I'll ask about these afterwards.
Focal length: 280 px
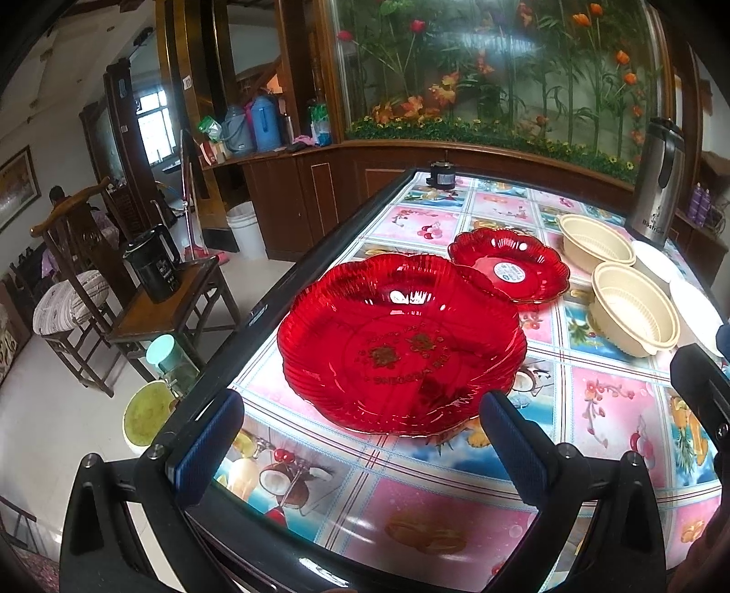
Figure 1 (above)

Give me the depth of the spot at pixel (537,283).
about 30.7cm

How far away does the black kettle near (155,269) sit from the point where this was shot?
about 77.0cm

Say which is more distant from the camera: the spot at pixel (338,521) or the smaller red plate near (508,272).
the smaller red plate near (508,272)

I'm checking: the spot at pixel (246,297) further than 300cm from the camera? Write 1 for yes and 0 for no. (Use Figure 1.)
0

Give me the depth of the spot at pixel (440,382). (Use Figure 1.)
about 22.7cm

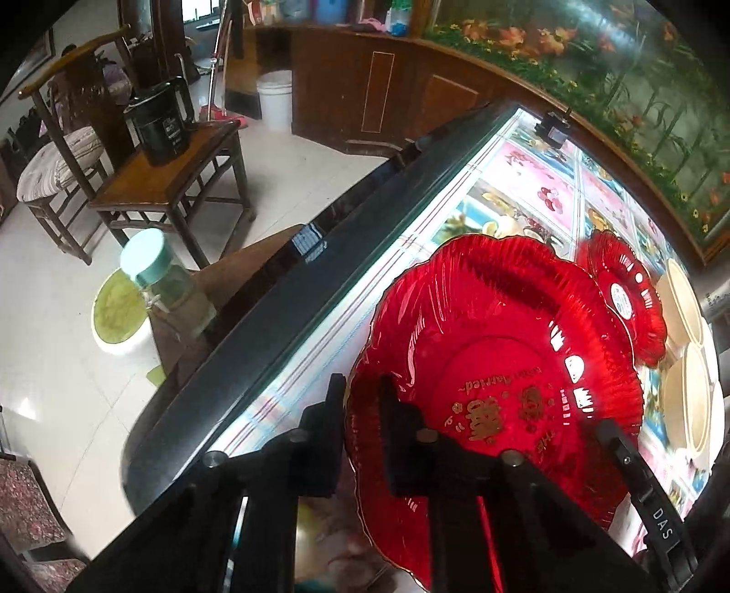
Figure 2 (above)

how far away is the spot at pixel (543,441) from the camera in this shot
about 14.2cm

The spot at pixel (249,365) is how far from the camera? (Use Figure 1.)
about 25.8cm

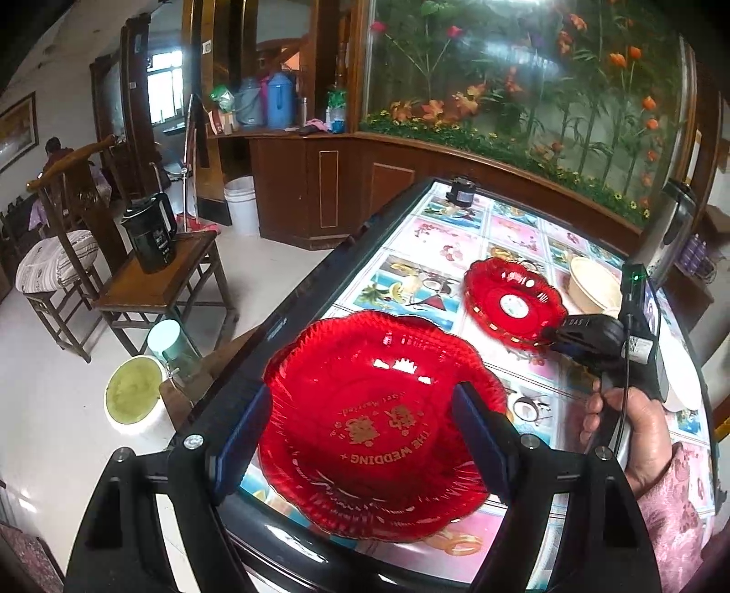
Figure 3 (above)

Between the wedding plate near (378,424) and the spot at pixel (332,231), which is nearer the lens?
the wedding plate near (378,424)

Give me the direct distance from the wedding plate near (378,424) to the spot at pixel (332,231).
about 155.6cm

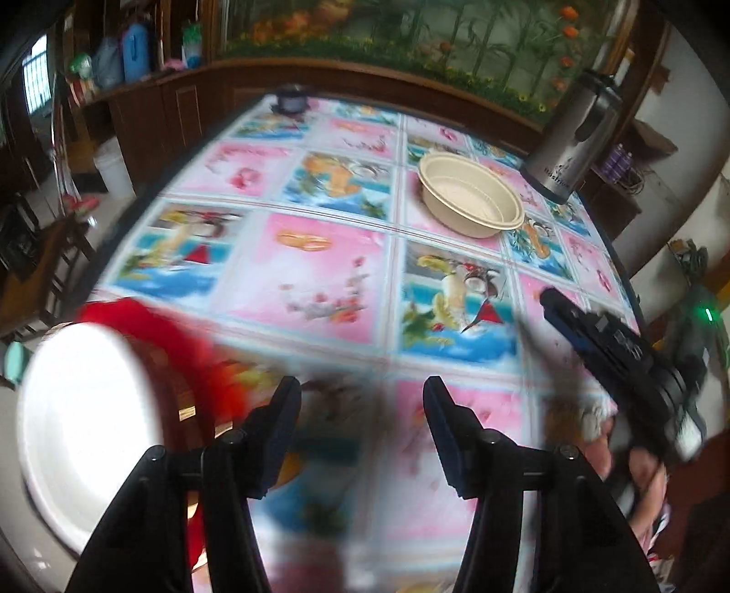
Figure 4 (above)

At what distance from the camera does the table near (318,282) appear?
about 24.2cm

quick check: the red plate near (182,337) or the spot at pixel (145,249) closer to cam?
the red plate near (182,337)

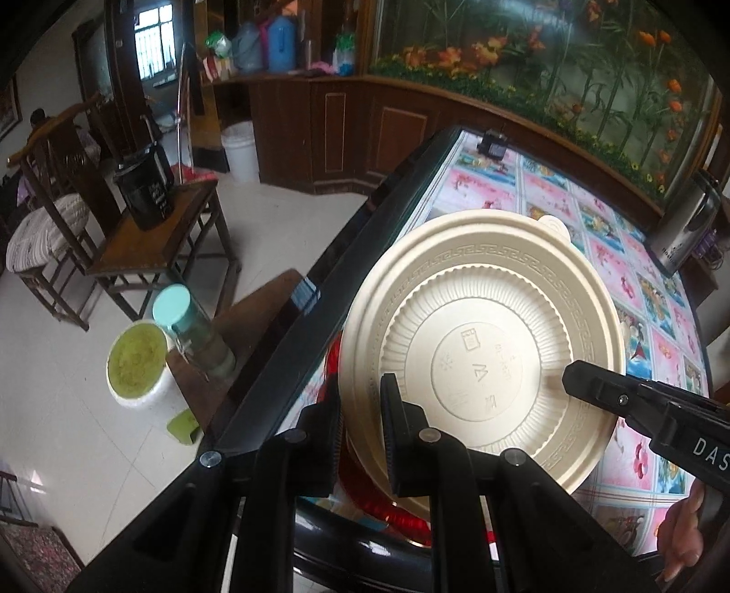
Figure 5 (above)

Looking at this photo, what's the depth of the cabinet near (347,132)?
about 128.0cm

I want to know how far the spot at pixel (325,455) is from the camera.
about 7.2cm

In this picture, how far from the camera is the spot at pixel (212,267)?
about 117.8cm

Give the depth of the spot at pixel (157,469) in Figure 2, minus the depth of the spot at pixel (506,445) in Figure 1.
2.8cm

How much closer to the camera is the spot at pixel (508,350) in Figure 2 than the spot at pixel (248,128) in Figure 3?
118.4cm

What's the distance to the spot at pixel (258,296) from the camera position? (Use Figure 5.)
about 56.2cm

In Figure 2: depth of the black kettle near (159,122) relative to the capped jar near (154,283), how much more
about 23.1cm

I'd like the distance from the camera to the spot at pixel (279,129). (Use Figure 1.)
about 135.0cm

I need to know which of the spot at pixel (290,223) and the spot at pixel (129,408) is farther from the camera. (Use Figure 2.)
the spot at pixel (290,223)

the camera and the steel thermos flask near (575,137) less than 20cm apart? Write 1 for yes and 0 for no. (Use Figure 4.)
0

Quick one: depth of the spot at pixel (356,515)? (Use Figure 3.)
about 14.1cm

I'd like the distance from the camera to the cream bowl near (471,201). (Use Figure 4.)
about 35.6cm

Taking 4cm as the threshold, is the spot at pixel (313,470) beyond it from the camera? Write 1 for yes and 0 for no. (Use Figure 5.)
1

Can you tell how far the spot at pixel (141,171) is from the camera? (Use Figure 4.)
about 108.8cm

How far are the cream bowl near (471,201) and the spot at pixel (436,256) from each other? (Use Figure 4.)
about 14.5cm

